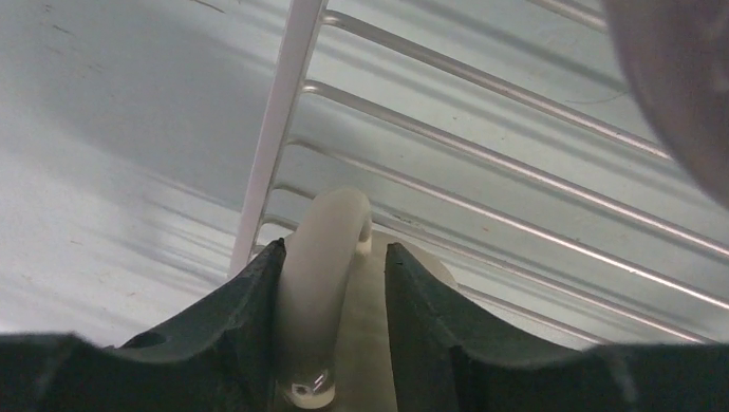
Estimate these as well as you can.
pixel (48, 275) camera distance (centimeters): 37.4
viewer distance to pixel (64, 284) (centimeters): 38.0
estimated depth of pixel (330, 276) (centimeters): 11.8
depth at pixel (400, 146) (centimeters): 20.3
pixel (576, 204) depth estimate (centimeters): 20.9
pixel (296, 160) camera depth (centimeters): 22.1
